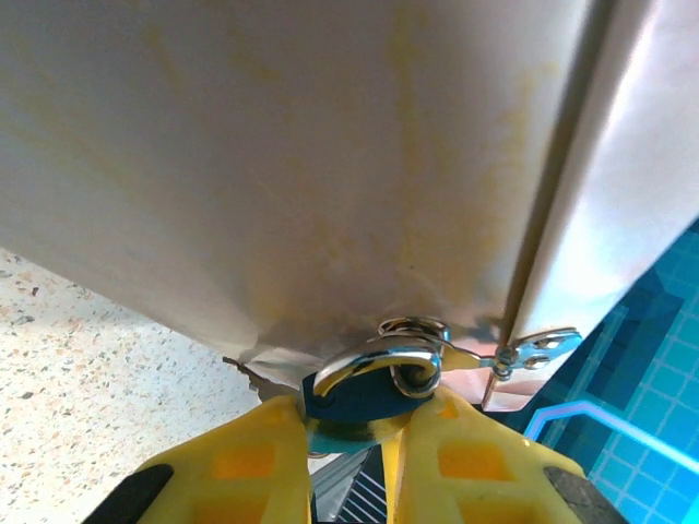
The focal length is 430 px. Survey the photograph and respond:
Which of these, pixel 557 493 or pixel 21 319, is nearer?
pixel 557 493

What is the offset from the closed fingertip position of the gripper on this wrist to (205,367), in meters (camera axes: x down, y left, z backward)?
(0.031, 0.089, -0.167)

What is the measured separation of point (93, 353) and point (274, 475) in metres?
0.166

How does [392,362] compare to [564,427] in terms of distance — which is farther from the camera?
[564,427]

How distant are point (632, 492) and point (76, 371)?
0.687 meters

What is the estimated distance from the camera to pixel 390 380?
0.079 m

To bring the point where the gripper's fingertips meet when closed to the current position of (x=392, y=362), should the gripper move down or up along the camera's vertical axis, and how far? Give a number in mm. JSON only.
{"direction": "up", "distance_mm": 17}

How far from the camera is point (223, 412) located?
0.980 feet

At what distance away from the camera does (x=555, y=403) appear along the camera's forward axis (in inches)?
24.47

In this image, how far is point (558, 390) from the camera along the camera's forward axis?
0.621 metres

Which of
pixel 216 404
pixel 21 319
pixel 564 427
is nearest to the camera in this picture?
pixel 21 319

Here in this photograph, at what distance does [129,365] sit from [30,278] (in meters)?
0.073

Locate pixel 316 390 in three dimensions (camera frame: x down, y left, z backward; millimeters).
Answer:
(23, 6, -76)

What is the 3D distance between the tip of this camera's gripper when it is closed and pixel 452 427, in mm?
26

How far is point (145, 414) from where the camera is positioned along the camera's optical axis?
23.4 cm

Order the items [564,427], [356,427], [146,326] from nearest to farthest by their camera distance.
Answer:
[356,427], [146,326], [564,427]

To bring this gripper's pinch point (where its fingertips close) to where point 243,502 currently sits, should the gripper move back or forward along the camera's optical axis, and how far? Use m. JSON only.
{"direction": "back", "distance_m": 0.035}

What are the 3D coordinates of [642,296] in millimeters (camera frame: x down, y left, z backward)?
(49, -411, -590)

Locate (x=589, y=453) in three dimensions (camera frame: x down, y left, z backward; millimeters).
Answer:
(272, -340, -596)

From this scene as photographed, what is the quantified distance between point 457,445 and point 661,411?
66.1 cm

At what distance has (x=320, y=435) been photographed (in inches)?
3.00

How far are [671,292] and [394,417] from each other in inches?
26.00

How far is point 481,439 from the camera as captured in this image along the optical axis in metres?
0.070

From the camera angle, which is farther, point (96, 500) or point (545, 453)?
point (96, 500)

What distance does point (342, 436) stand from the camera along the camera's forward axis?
3.22 inches

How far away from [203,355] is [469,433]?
0.700 feet

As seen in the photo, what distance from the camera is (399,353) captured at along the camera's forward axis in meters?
0.071
